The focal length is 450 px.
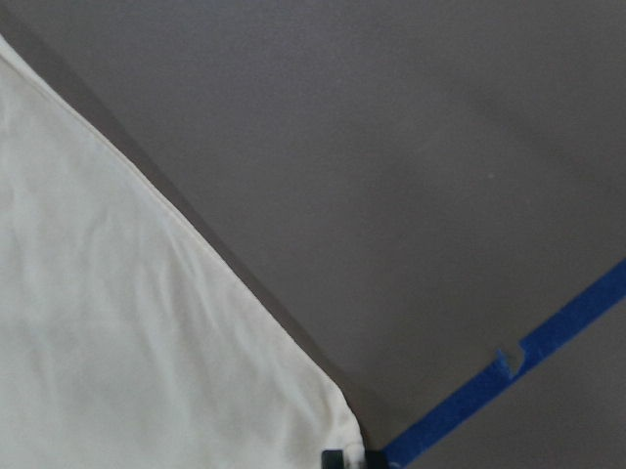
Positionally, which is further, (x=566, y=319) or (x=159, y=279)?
(x=159, y=279)

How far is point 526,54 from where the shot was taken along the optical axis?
0.163 metres

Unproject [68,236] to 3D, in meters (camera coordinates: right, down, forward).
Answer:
(-0.103, 0.002, 0.190)

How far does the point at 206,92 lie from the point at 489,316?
13.9 centimetres

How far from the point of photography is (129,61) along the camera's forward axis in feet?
0.619

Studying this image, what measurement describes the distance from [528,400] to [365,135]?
0.370 ft

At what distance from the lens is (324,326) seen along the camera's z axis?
0.173 meters

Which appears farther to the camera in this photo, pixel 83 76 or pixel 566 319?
pixel 83 76

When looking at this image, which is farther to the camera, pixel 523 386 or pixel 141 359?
pixel 141 359

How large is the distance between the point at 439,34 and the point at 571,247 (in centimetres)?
9.1

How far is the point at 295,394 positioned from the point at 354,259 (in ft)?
0.183

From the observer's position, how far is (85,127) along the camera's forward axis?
190 mm

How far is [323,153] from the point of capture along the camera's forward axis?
17.4 cm

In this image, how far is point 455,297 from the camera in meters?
0.165

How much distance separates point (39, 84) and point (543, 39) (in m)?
0.203

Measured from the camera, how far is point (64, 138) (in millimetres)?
191

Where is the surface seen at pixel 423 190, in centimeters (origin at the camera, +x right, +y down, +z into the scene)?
(4.0, -1.6, 16.8)

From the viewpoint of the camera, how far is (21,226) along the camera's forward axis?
19.4cm

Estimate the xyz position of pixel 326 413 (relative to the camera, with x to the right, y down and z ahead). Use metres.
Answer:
(0.004, 0.068, 0.169)

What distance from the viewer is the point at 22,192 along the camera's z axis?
19.4 centimetres

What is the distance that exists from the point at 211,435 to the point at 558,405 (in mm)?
128
